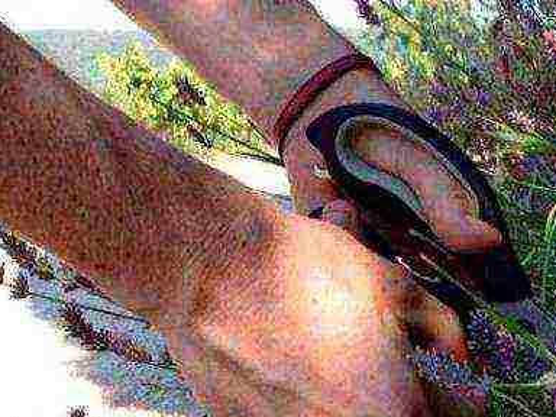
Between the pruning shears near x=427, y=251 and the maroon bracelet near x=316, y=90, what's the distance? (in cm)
11.4 centimetres
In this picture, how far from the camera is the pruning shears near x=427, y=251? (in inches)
26.7 inches
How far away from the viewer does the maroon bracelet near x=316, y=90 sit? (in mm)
742 millimetres
